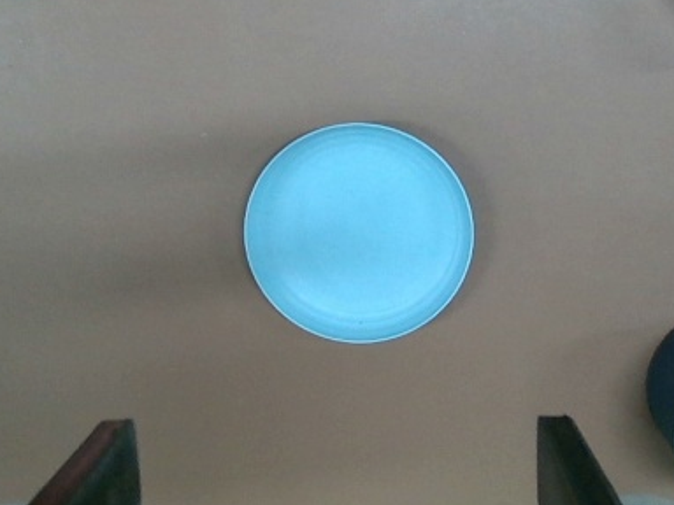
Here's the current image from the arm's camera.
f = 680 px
How far back from the lens is the light blue plate near 358,221?
607mm.
Check whether the width of the light blue plate near 358,221 is under 400mm. Answer yes or no.
Yes.
